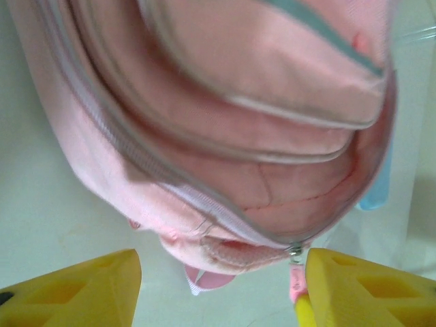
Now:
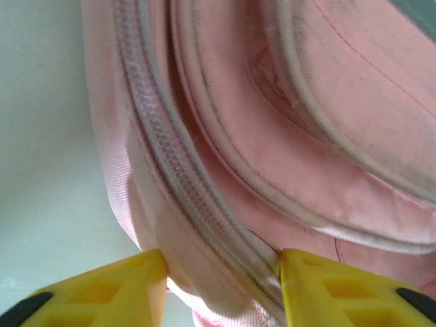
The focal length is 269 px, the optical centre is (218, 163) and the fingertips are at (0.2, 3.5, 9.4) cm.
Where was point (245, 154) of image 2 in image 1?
[163, 115]
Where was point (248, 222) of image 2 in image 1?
[186, 167]
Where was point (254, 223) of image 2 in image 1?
[191, 166]
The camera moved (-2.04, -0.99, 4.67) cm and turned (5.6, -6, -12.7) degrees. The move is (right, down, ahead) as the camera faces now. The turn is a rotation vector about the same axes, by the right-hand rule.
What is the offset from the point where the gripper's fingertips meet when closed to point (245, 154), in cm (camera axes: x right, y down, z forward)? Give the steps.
Same point in image 1: (163, 115)
Lens distortion: small
With the camera's turn undone = (163, 115) rotated by (-5.6, 6, 12.7) degrees = (201, 135)
Shift in x = 201 - 245 = -44 px
Pixels from centre = 201 - 218 = -17 px
Depth = (focal length * move right - pixels from centre * move ahead) / shift = (269 * (-2.04) - (-17) * 4.67) / (-44) = (-548.76 - (-79.39)) / (-44) = -469.37 / (-44) = 10.7 cm
Right of the camera = (x - centre x) * depth / focal length = (245 - 218) * 10.7 / 269 = 1.1 cm
Down from the camera = (y - centre y) * depth / focal length = (154 - 163) * 10.7 / 269 = -0.4 cm
From the fingertips = (right, down, depth) - fingertips = (1.1, -0.4, 10.7) - (0.2, 3.5, 9.4) = (0.9, -3.9, 1.3) cm
Would closing now pinch that exact spot? no
